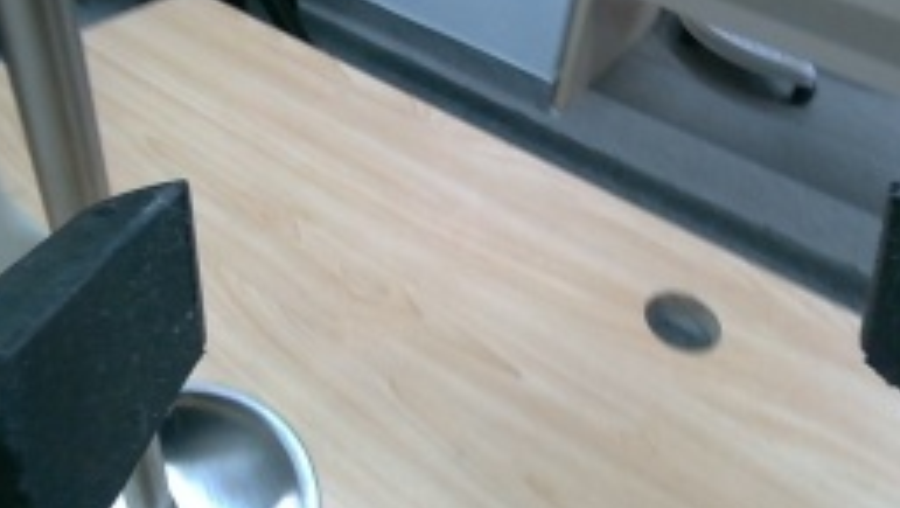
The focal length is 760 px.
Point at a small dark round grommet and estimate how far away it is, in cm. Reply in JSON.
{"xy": [684, 320], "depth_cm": 49.0}
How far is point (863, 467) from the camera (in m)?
0.422
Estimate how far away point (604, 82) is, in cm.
188.0
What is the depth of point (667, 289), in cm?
50.9
